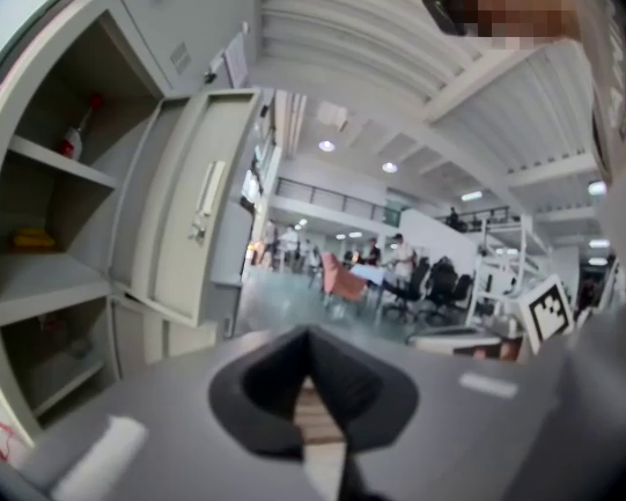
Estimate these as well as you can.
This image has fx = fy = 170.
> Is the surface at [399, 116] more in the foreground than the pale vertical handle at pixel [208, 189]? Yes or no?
no
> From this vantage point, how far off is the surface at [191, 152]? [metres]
0.240 metres
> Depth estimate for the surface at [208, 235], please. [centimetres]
23.5 centimetres
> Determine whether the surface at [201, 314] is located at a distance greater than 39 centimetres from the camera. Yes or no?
no
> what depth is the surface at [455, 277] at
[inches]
130.1 inches
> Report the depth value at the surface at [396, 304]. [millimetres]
3173 millimetres
